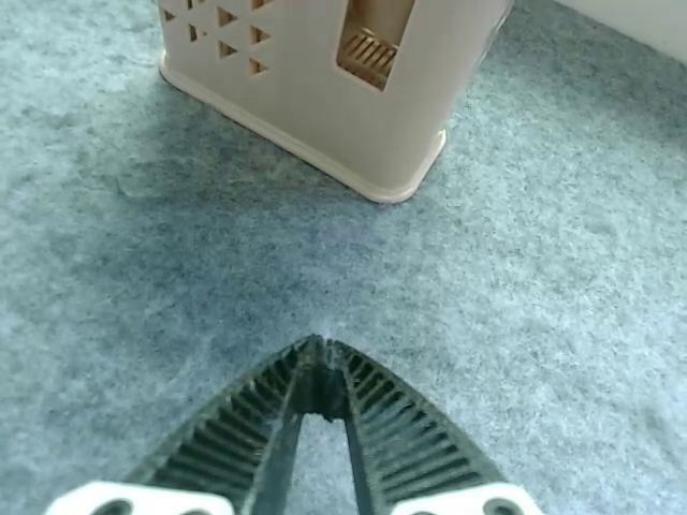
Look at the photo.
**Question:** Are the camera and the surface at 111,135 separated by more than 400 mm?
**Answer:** No

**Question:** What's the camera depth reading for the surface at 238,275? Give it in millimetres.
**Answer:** 193 mm

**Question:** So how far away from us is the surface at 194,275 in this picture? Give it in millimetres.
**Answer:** 189 mm

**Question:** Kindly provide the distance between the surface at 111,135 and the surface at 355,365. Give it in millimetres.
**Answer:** 165 mm

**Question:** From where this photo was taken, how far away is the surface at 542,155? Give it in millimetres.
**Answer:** 280 mm

